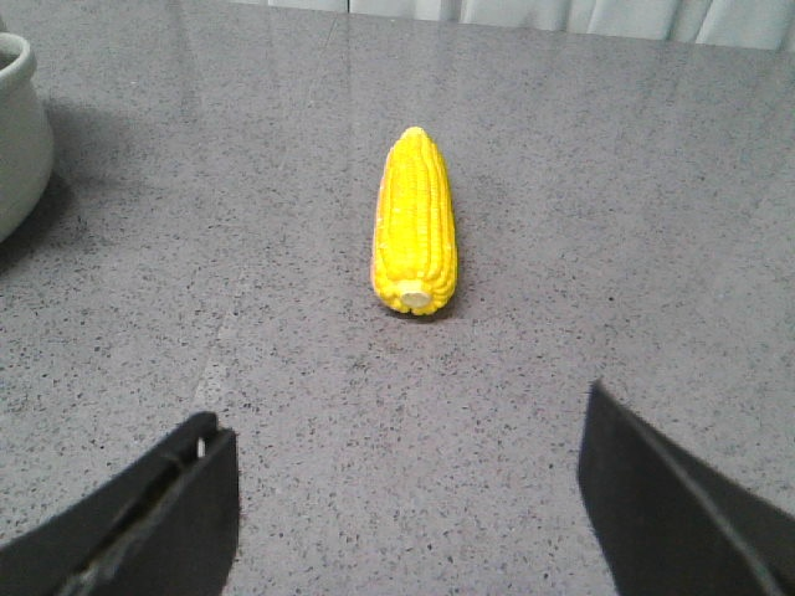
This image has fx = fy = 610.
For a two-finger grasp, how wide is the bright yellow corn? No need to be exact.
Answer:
48 mm
